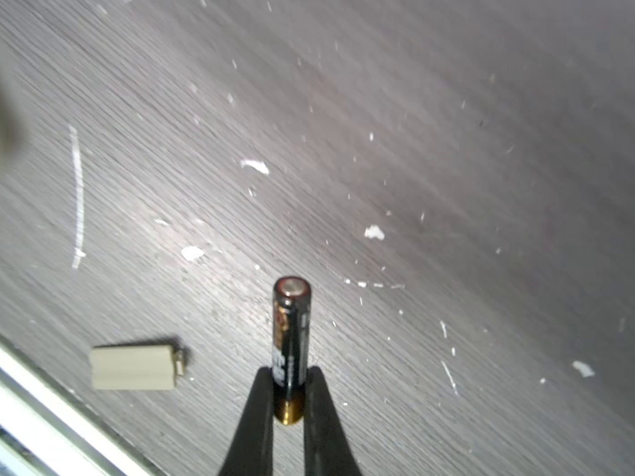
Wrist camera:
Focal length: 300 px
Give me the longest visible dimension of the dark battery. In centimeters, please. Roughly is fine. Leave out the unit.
4
